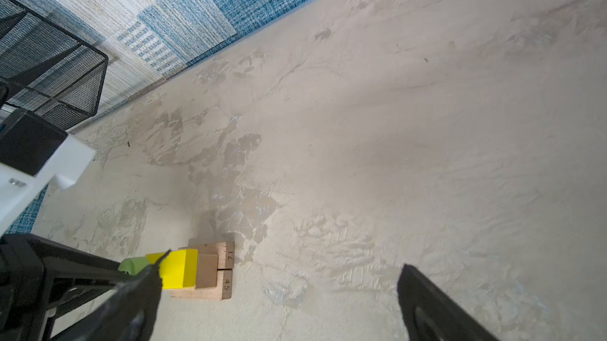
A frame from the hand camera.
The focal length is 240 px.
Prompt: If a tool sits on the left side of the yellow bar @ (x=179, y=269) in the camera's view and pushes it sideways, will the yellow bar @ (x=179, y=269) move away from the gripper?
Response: no

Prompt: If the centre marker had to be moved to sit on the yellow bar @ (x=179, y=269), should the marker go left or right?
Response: left

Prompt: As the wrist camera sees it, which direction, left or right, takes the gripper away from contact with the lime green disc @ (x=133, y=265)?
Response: right

